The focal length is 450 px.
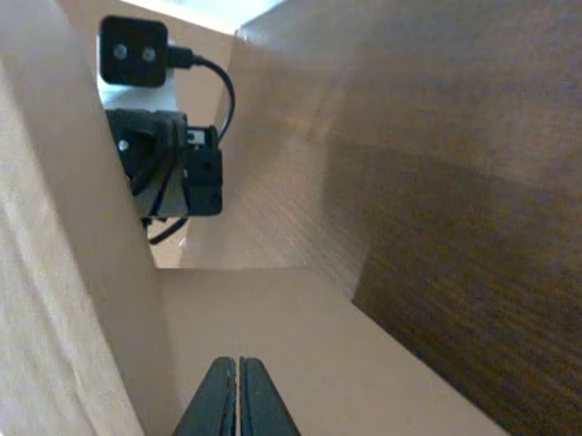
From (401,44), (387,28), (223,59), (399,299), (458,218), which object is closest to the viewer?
(458,218)

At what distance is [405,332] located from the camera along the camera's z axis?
0.24m

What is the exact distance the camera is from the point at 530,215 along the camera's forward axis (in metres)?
0.19

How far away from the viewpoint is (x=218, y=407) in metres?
0.07

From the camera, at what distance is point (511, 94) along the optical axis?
0.21 meters

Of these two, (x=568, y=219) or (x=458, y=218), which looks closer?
(x=568, y=219)

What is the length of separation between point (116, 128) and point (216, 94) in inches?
24.59

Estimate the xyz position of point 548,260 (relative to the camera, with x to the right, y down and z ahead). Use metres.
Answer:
(0.095, 0.016, 0.177)

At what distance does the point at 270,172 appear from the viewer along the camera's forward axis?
490 millimetres

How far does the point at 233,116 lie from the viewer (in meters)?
0.71

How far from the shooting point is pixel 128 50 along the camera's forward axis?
27.9 cm

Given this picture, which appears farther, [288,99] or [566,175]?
[288,99]

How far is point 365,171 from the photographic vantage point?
31.0 centimetres

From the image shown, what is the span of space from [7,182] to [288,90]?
1.385ft

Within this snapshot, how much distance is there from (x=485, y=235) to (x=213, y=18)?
2.331ft

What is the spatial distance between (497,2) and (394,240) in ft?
0.43

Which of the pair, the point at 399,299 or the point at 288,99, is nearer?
the point at 399,299

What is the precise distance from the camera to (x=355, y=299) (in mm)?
290

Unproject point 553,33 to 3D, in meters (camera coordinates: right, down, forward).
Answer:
(0.108, -0.076, 0.196)

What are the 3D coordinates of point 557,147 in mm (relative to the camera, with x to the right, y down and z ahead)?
(102, -27, 183)

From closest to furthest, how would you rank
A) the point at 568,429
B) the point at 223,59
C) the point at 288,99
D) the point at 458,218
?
the point at 568,429, the point at 458,218, the point at 288,99, the point at 223,59

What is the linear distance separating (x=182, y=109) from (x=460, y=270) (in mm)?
731
